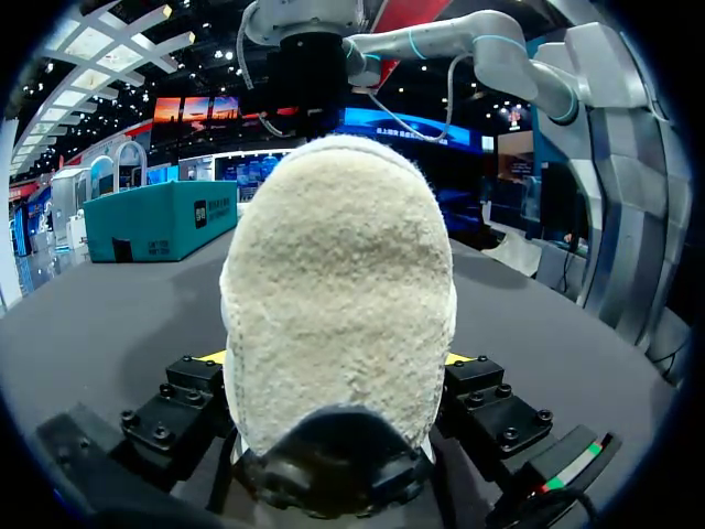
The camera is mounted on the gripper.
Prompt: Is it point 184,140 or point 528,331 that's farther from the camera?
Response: point 184,140

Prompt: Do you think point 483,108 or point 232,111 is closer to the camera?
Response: point 483,108

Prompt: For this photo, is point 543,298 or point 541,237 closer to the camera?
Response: point 543,298

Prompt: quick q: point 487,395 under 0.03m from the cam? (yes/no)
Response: no

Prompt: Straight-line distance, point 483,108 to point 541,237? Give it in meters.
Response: approximately 3.58m

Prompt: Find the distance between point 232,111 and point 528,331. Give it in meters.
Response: approximately 5.93m

